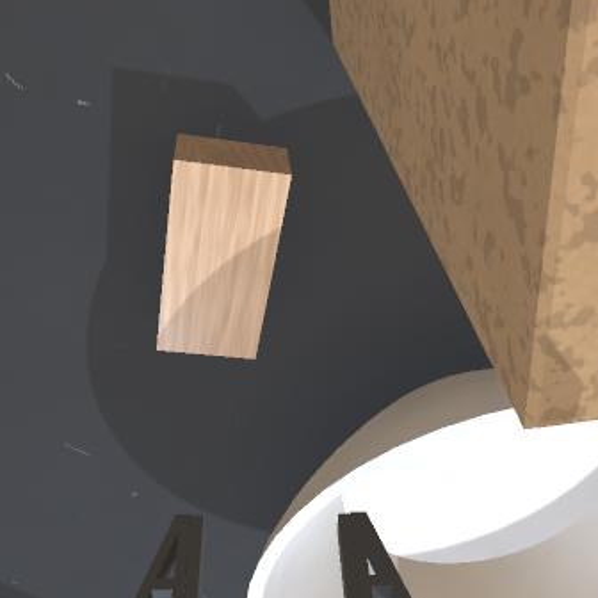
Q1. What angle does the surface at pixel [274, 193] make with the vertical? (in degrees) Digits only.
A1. 90

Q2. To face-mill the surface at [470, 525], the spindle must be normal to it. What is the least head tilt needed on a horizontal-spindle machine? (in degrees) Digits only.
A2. 90

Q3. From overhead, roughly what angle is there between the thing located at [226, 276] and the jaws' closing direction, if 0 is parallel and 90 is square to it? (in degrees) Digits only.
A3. 80

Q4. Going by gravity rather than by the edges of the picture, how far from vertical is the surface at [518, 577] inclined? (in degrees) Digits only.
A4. 41

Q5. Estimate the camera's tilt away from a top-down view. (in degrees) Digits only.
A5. 36

